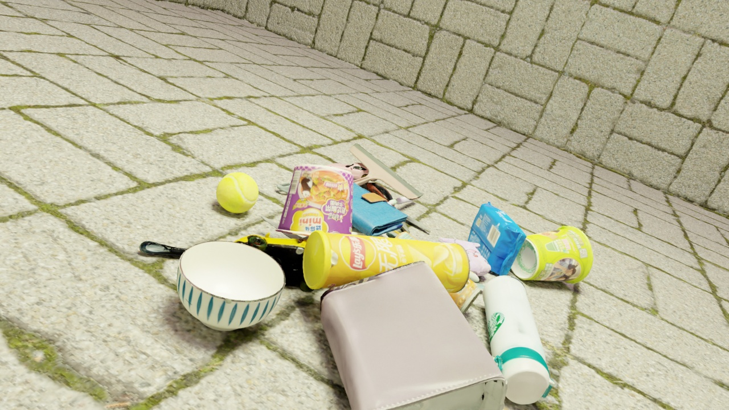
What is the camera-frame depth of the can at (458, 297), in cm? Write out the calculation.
Edges: (400, 232), (468, 309)
True size across the line of sight ≈ 15.4 cm
Apparent size = sqrt((468 - 400)^2 + (309 - 232)^2) = 103 px
Focal length ≈ 520 px
Distance = focal length * true size / apparent size = 520 * 15.4 / 103 = 77.7 cm
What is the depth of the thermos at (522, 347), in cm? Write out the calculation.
Edges: (495, 277), (532, 403)
True size across the line of sight ≈ 17.8 cm
Apparent size = sqrt((532 - 495)^2 + (403 - 277)^2) = 131 px
Distance = focal length * true size / apparent size = 520 * 17.8 / 131 = 70.7 cm
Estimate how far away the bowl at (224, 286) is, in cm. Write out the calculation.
Edges: (177, 286), (284, 286)
True size across the line of sight ≈ 12.0 cm
Apparent size = 284 - 177 = 107 px
Distance = focal length * true size / apparent size = 520 * 12.0 / 107 = 58.3 cm
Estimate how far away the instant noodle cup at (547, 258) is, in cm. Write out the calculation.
Edges: (513, 262), (593, 262)
True size across the line of sight ≈ 15.1 cm
Apparent size = 593 - 513 = 80 px
Distance = focal length * true size / apparent size = 520 * 15.1 / 80 = 98.2 cm
